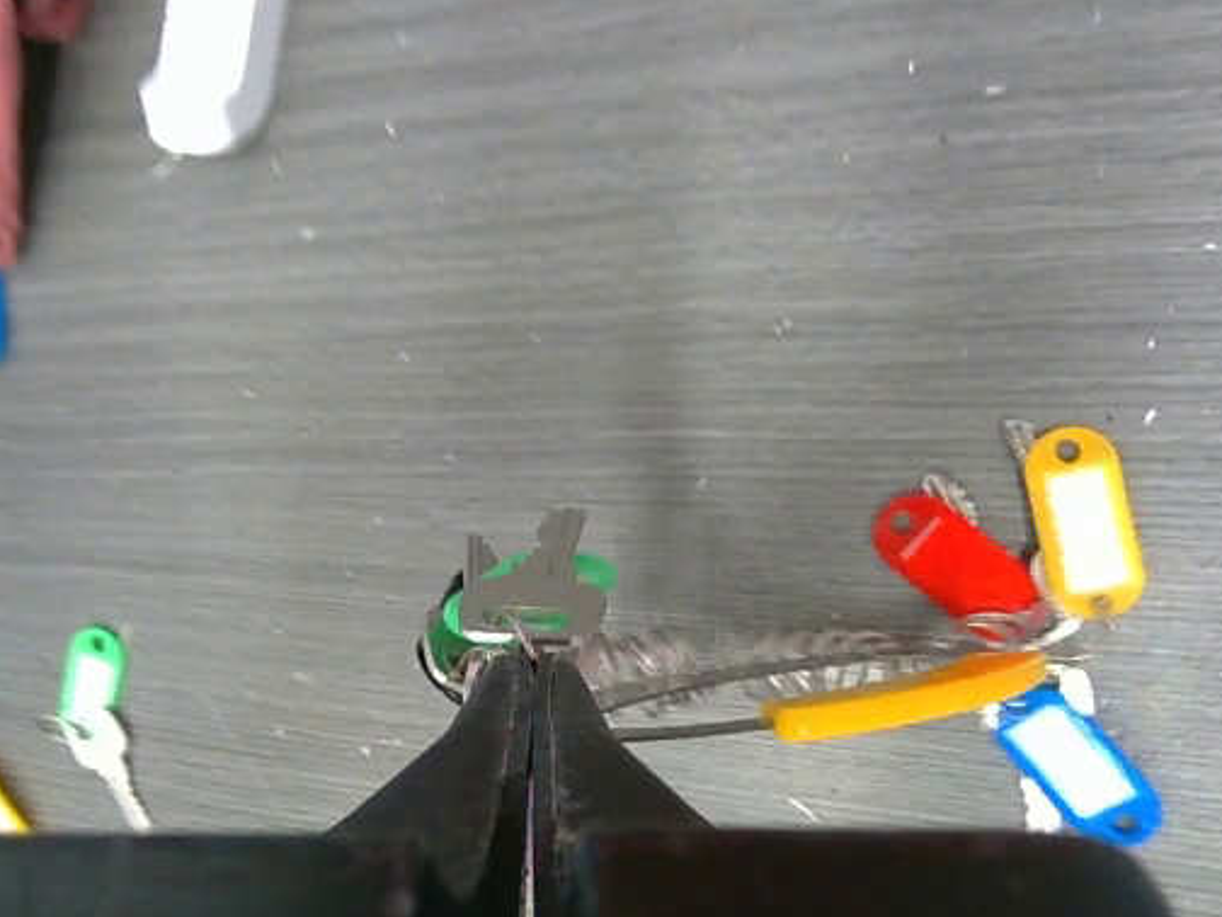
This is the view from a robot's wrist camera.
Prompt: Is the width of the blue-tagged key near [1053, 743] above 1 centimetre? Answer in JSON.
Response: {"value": true}

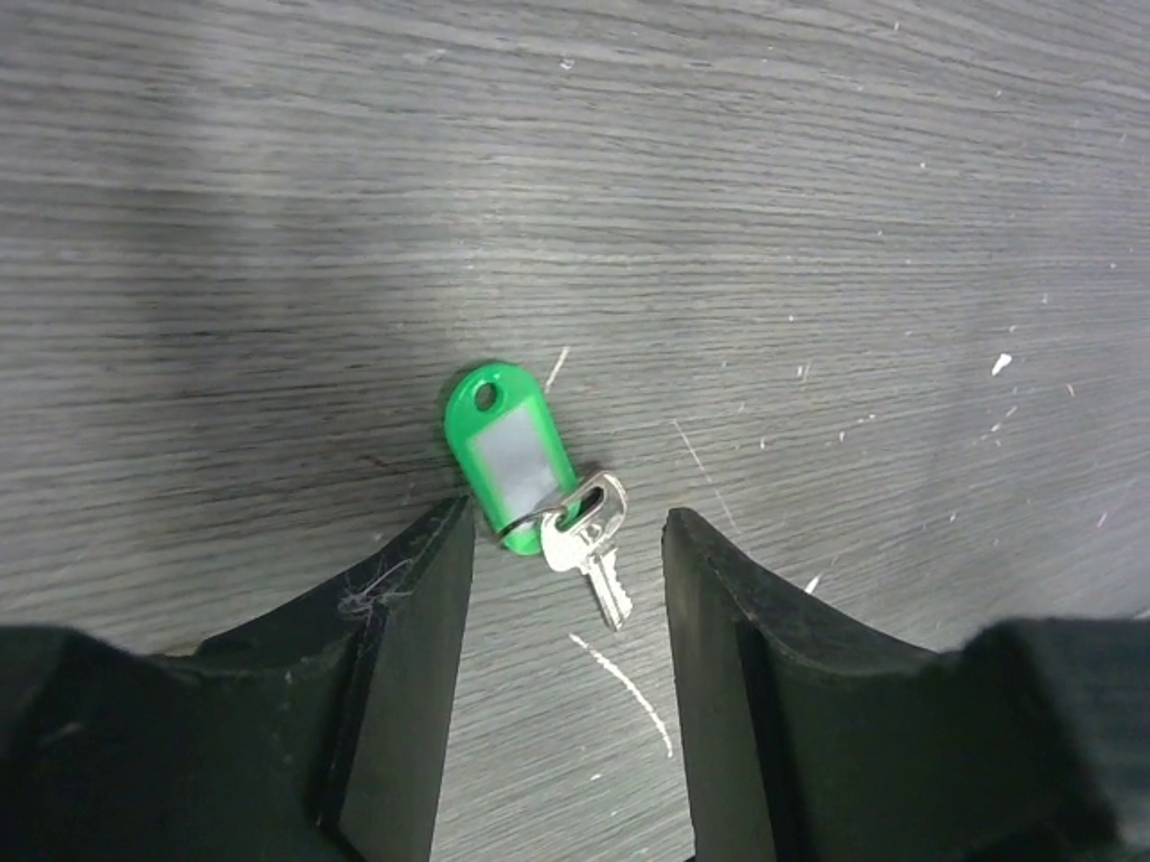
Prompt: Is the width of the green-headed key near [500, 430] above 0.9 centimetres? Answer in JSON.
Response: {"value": true}

